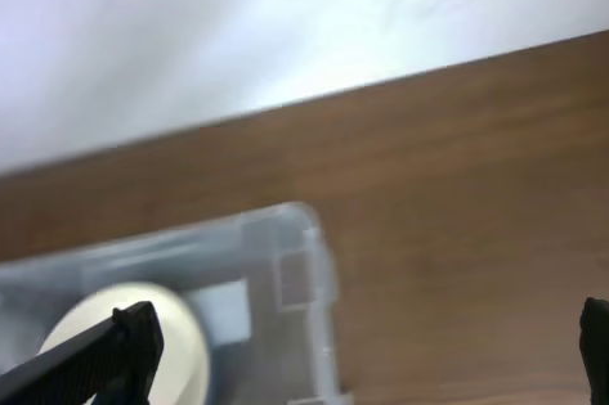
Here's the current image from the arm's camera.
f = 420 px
- Should the TCP slide left or right to align with the container at (290, 257)?
- left
- How much reach is still needed along the approach axis to get level with the container at (290, 257)?
- 36.3 centimeters
